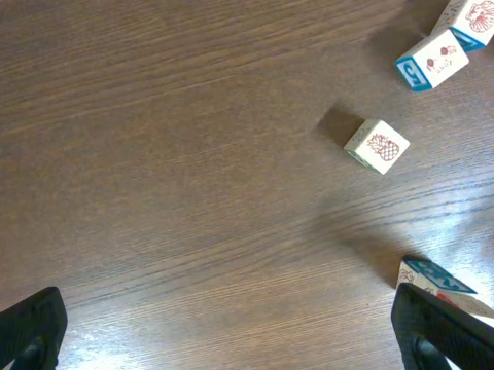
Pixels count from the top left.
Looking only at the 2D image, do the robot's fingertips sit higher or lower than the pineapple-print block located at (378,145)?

Lower

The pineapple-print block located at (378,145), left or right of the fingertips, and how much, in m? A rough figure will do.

Right 0.11 m

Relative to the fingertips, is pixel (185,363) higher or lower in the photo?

Lower

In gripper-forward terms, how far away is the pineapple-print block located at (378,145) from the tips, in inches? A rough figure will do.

7 in

